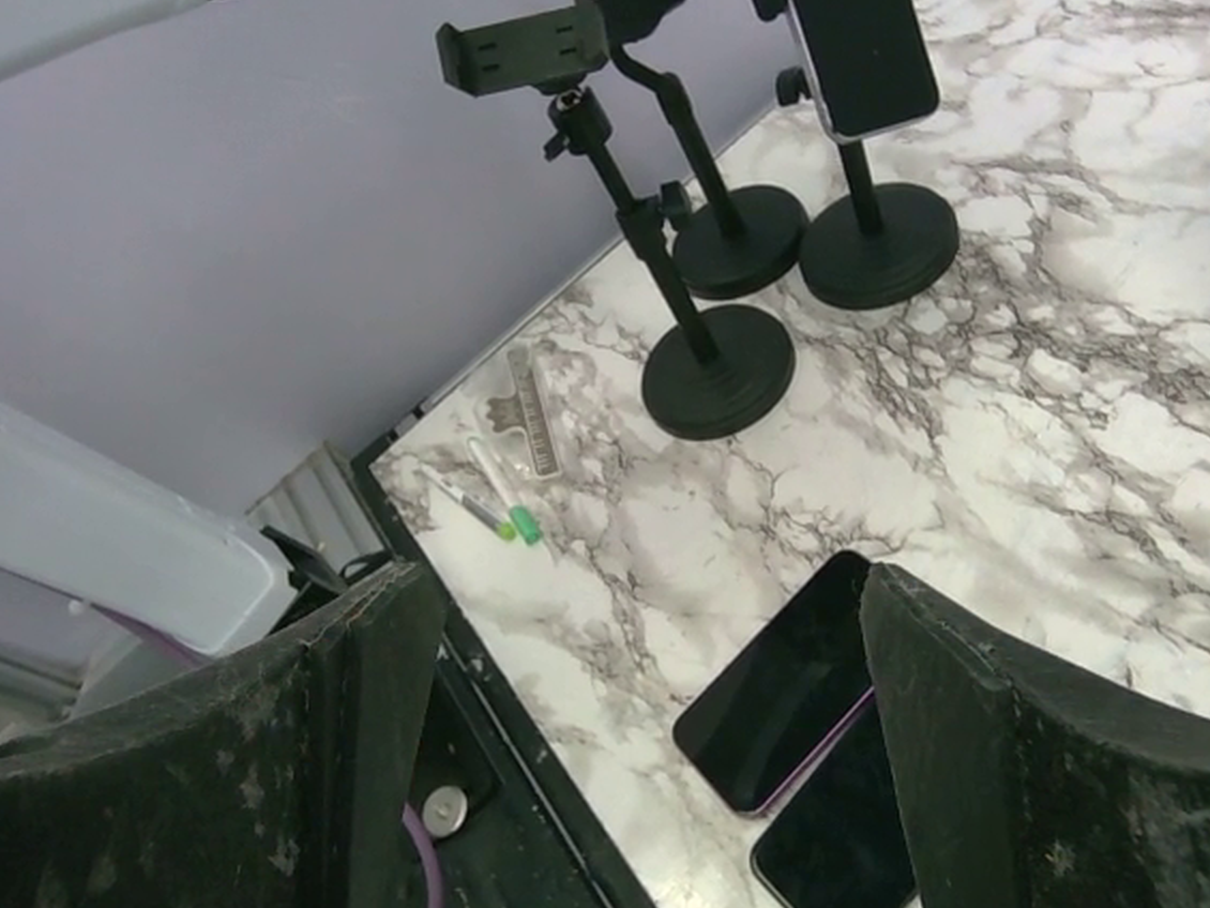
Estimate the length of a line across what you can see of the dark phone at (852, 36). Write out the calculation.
Physical span ≈ 5.9 cm
Edge pixels: (806, 51), (915, 18)
Apparent span = √((915 - 806)² + (51 - 18)²) = 114 px
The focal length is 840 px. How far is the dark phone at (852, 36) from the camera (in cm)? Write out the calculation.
Depth = focal length · physical span / apparent span = 840 · 5.9 / 114 = 43.5 cm
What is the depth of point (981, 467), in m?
0.48
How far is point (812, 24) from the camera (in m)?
0.41
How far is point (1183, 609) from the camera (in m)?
0.40
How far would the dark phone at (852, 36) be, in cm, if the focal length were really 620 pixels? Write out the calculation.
Depth = focal length · physical span / apparent span = 620 · 5.9 / 114 = 32.1 cm
